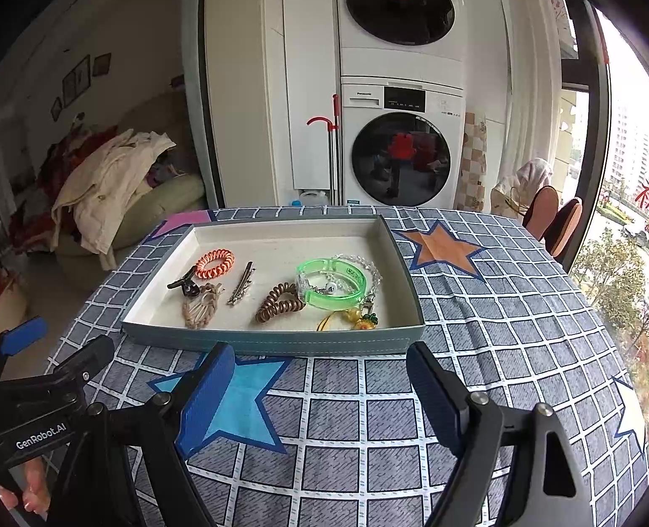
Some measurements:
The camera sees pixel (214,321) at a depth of 24.4 centimeters.
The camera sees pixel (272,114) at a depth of 90.2 centimeters.
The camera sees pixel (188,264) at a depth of 33.6 centimeters.
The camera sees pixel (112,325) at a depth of 23.8 centimeters.
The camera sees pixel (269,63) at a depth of 78.4 centimeters.
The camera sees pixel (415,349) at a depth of 9.9 centimeters.
